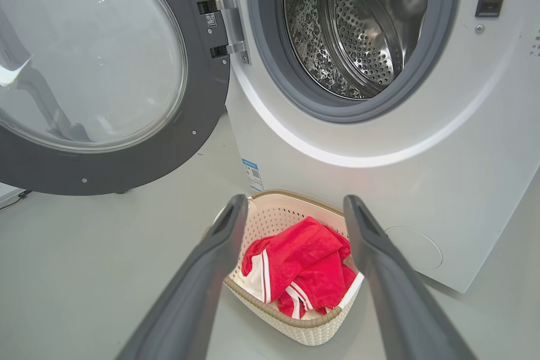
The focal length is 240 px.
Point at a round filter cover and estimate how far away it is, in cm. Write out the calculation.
Pixel: (415, 248)
Endpoints: (400, 226), (435, 269)
Apparent size = sqrt((435 - 400)^2 + (269 - 226)^2) = 55 px
True size ≈ 10.4 cm
Depth = focal length * true size / apparent size = 240 * 10.4 / 55 = 45.4 cm
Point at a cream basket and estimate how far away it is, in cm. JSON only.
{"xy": [311, 327], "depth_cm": 34.3}
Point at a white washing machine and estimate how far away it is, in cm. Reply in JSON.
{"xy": [466, 165], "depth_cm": 31.6}
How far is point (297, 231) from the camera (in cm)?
47.8
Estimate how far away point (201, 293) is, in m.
0.074
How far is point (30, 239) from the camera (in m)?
0.764
